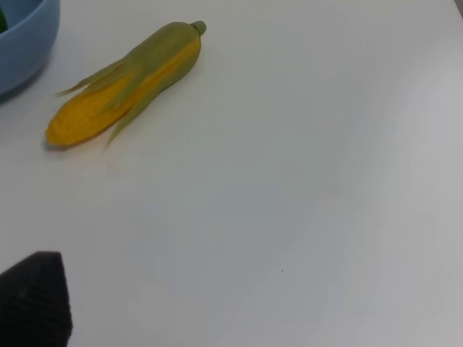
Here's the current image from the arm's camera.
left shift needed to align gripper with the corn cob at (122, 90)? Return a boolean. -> True
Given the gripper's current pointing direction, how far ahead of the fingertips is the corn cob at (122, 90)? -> 35.6 centimetres.
